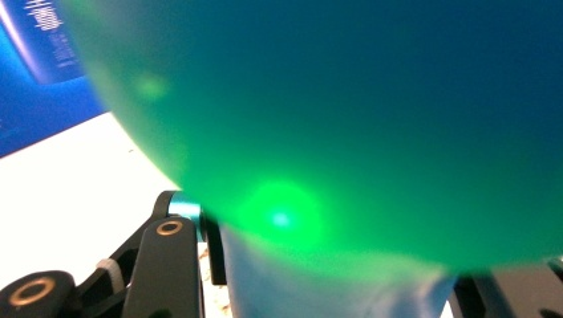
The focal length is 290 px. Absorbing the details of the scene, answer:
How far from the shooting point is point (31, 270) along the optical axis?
0.571 ft

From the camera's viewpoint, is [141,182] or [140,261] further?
[141,182]

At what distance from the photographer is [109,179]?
230 millimetres

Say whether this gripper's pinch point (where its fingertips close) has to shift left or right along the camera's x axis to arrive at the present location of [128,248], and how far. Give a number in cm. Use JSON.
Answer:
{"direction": "left", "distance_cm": 5.0}

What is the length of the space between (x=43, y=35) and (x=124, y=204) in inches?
6.62

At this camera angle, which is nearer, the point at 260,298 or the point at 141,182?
the point at 260,298

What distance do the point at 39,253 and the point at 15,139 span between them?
14.4 cm

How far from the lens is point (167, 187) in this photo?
8.68 inches

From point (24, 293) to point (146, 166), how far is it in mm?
196

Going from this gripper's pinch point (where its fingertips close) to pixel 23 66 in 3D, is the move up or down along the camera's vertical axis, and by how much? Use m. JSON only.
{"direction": "up", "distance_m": 0.085}

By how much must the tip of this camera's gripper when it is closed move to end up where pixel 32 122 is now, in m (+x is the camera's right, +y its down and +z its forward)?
(-0.240, -0.040, 0.154)

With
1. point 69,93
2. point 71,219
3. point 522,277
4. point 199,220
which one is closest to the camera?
point 522,277

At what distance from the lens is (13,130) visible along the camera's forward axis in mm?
260

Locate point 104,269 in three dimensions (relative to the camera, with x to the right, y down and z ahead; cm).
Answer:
(-4.3, 2.7, 6.9)

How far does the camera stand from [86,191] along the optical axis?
22.2cm

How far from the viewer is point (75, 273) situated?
6.74 inches

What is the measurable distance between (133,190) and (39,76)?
14.6cm

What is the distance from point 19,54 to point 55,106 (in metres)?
0.05

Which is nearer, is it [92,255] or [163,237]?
[163,237]

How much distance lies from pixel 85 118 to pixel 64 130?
22mm

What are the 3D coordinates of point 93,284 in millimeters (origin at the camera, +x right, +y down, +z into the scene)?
(-43, 29, 65)

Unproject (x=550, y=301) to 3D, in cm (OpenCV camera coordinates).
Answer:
(5.1, 2.7, 5.5)

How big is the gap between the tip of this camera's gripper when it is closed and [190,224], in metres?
0.05

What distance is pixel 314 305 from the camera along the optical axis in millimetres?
66

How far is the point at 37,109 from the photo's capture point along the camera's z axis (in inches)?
10.45

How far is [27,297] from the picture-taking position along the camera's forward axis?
0.179ft

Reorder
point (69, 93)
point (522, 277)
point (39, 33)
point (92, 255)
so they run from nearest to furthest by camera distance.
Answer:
1. point (522, 277)
2. point (92, 255)
3. point (39, 33)
4. point (69, 93)
